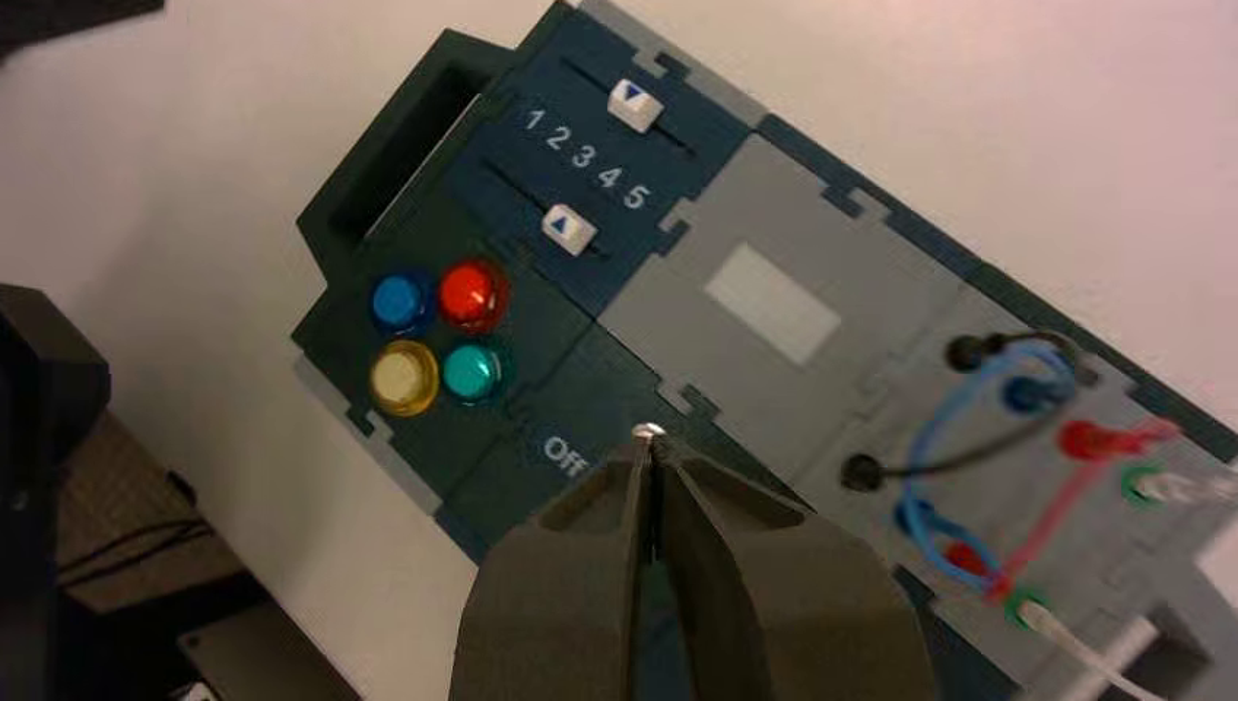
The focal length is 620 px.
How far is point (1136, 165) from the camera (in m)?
0.29
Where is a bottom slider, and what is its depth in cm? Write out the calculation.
Position in the image: (570, 228)
Edges: (547, 213), (588, 245)
Apparent span = √((588 - 547)² + (245 - 213)²) = 52 px
Actual span ≈ 2.0 cm
Distance = focal length × actual span / apparent span = 620 × 2.0 / 52 = 23.8 cm
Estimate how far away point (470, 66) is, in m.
0.28
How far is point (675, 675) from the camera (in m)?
0.23
